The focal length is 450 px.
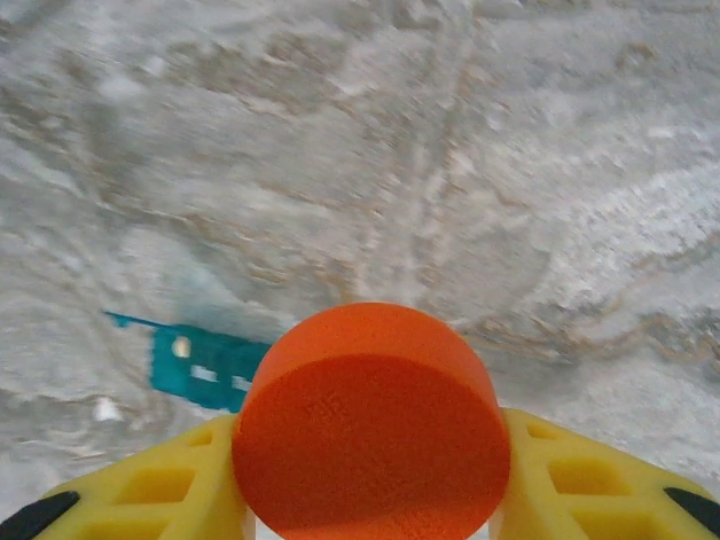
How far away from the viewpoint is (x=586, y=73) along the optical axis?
0.20 metres

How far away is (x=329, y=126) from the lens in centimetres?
24.7

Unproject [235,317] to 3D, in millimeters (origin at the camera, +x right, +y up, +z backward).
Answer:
(-76, -29, -275)

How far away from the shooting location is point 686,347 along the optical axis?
20.0cm

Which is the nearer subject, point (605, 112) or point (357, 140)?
point (605, 112)

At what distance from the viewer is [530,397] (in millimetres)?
223

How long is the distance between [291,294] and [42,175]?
0.21m

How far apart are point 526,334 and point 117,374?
0.27 meters

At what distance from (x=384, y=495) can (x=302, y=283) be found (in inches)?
7.33

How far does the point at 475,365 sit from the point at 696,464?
19.3cm

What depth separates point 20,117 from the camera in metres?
0.32

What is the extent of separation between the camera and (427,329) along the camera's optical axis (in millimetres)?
81

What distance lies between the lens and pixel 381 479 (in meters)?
0.08

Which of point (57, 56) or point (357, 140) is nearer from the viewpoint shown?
point (357, 140)

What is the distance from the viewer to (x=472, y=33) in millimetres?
220

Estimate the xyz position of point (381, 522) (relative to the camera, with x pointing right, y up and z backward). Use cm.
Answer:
(0.4, -4.7, -8.2)

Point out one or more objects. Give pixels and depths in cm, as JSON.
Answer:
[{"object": "orange cap", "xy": [372, 421], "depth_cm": 7.4}]
